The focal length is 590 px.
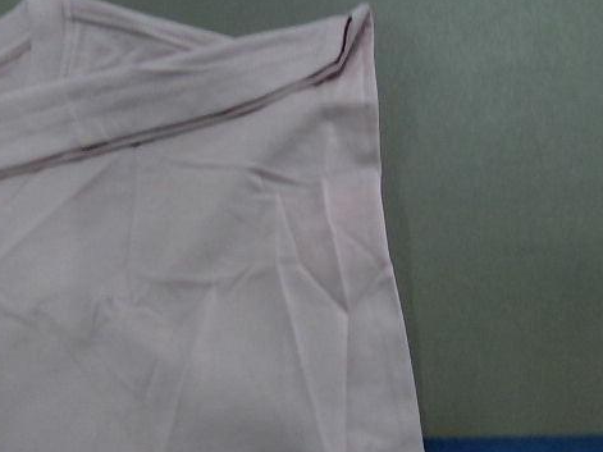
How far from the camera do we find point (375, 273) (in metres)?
0.237

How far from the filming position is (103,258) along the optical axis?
261 millimetres

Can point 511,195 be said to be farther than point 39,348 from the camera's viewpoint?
No

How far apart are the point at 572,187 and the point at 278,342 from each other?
134 mm

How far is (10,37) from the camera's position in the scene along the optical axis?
286 mm

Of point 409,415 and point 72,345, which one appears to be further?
point 72,345

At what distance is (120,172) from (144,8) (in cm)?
8.0

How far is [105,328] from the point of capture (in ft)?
0.839

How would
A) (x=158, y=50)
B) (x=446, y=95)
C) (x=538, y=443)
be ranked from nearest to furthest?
1. (x=538, y=443)
2. (x=446, y=95)
3. (x=158, y=50)

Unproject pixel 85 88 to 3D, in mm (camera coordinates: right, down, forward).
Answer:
(-100, -64, 275)

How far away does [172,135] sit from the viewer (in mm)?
264

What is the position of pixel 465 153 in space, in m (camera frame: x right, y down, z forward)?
(0.068, -0.030, 0.244)

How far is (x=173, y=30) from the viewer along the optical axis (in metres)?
0.272

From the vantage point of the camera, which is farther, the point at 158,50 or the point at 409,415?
the point at 158,50

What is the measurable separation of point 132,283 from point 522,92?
0.604ft

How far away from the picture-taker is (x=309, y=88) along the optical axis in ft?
0.839

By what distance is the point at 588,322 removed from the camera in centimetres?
22.7

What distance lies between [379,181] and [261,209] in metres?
0.051

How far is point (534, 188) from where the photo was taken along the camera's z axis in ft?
0.778

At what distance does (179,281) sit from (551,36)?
189mm

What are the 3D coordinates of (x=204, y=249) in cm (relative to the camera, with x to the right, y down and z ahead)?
(-4.1, 1.0, 25.3)

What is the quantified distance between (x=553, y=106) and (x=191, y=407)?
0.193 meters

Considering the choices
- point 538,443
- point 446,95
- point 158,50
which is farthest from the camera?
point 158,50
